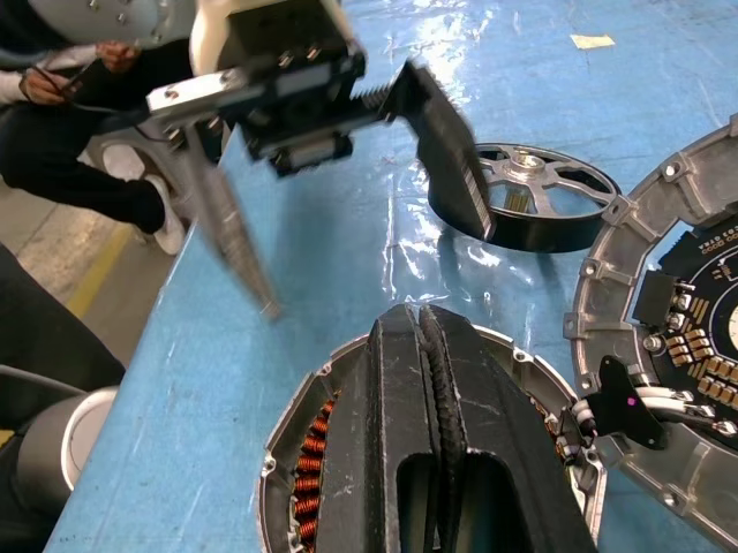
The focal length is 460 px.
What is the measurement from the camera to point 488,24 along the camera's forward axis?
15.41 inches

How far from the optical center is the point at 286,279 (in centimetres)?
22.6

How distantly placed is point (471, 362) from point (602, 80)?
0.998 feet

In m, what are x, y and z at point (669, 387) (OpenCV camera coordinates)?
(0.074, 0.026, 0.110)

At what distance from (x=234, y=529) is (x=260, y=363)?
0.210ft

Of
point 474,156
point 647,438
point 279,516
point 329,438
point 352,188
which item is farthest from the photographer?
point 352,188

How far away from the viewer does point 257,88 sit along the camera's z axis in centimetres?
15.6

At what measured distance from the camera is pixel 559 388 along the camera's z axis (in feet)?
0.430

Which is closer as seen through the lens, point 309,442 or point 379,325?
point 379,325

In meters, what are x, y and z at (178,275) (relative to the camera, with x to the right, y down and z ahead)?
(-0.101, -0.003, 0.248)

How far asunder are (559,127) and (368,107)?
146 millimetres

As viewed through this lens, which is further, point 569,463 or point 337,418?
point 569,463

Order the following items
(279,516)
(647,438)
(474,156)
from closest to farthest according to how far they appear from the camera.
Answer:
(647,438)
(279,516)
(474,156)

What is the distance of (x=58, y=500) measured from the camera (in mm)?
265

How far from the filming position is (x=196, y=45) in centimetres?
17.1

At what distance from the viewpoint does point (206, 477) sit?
164 millimetres

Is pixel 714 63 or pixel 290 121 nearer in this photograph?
pixel 290 121

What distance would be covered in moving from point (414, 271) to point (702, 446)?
0.131 metres

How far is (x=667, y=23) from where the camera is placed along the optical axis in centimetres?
33.5

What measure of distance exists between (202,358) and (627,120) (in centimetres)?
26.7

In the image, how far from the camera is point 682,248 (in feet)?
0.374

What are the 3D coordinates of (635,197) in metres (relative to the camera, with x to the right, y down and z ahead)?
(0.073, -0.023, 0.123)

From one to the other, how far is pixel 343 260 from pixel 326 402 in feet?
0.293
